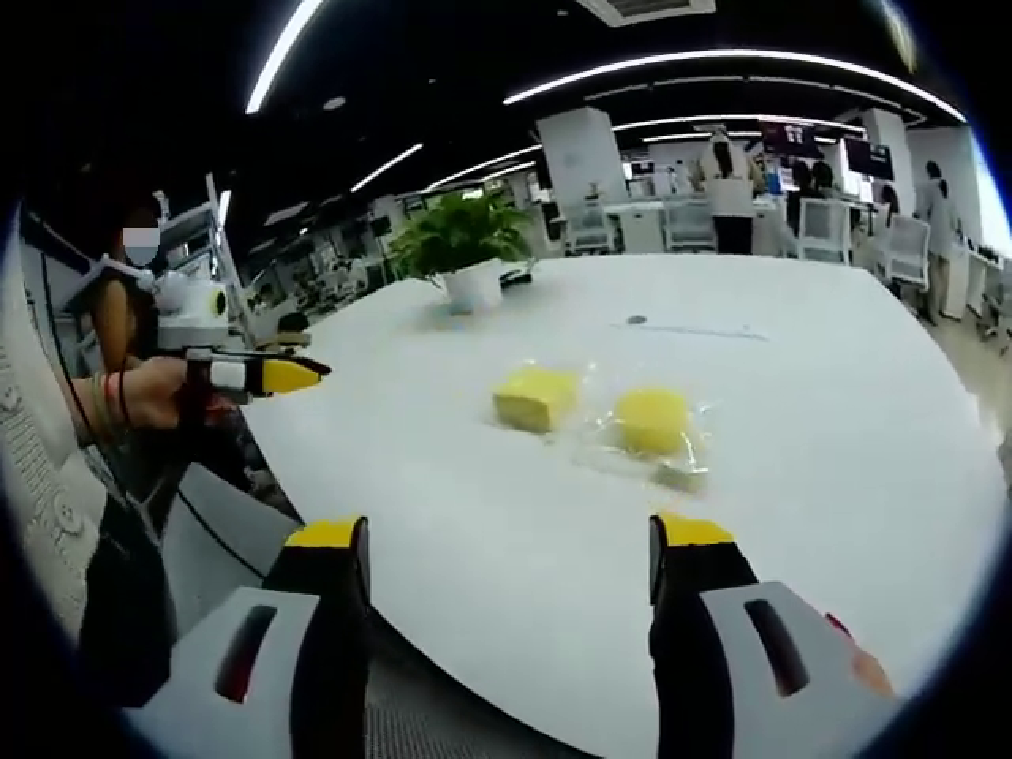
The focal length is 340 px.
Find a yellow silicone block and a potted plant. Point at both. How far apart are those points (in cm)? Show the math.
Yellow silicone block: pixel (535, 396), depth ~ 39.4 cm
Potted plant: pixel (459, 241), depth ~ 73.5 cm
Offset in the image plane ~ 36.9 cm
Depth offset = 73.5 - 39.4 = 34.1 cm
Total distance = sqrt(offset in the image plane**2 + depth offset**2) = sqrt(36.9**2 + 34.1**2) = 50.2 cm
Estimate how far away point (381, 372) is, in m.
0.71
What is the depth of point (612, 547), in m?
0.24
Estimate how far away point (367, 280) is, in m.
5.12
